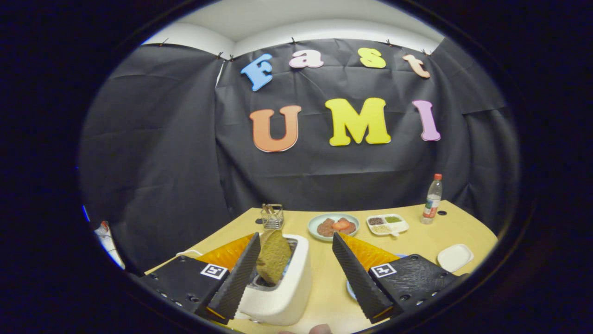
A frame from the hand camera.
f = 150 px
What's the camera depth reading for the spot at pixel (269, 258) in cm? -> Approx. 15.7 centimetres
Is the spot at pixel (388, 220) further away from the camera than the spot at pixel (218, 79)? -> No
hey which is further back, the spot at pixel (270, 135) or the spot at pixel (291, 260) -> The spot at pixel (270, 135)
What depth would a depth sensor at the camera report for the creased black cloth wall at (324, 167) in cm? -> Approx. 79.9 centimetres
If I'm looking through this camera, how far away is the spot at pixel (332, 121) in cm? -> Approx. 76.9 centimetres
